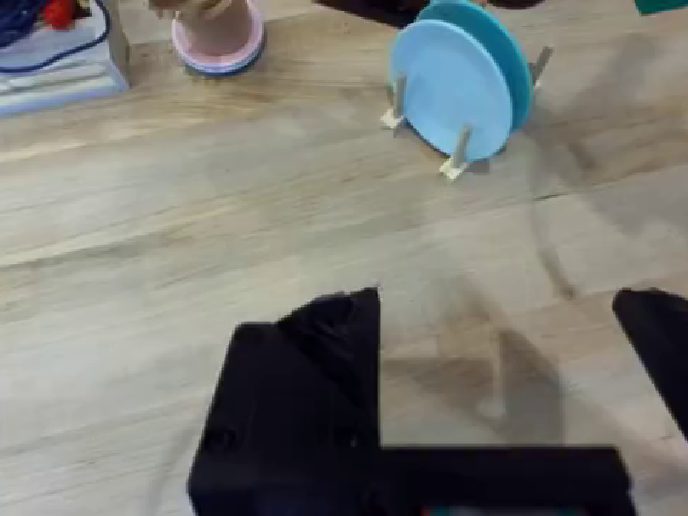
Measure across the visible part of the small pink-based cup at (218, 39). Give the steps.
True size ≈ 7.8 cm
Edge pixels: (179, 56), (261, 22)
Size in the image = sqrt((261 - 179)^2 + (56 - 22)^2) = 89 px
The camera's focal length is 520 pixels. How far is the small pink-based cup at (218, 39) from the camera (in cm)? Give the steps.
Depth = focal length * true size / size in the image = 520 * 7.8 / 89 = 45.6 cm
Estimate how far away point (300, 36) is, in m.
0.481
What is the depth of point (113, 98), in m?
0.455
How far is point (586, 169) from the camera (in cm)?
45.8
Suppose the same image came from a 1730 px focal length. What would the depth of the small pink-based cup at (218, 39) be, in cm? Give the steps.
Depth = focal length * true size / size in the image = 1730 * 7.8 / 89 = 151.6 cm
